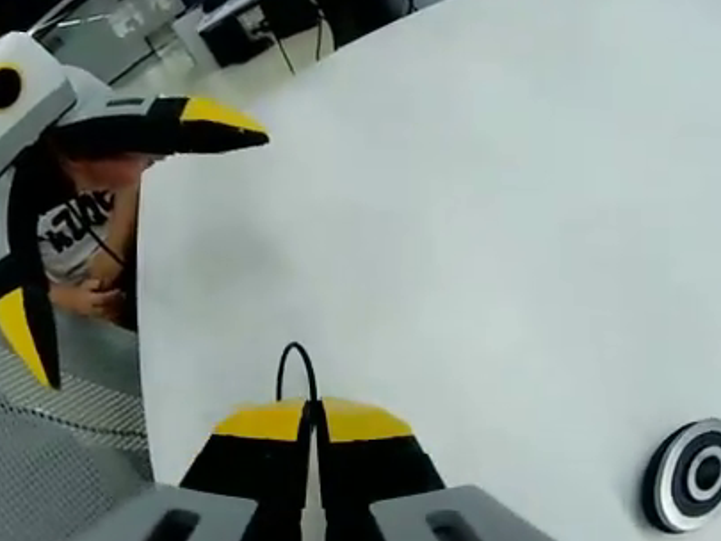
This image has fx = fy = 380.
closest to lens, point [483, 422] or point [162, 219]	point [483, 422]
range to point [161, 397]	19.0 cm
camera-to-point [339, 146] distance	28.4 cm
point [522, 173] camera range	20.5 cm
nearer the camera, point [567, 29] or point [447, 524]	point [447, 524]
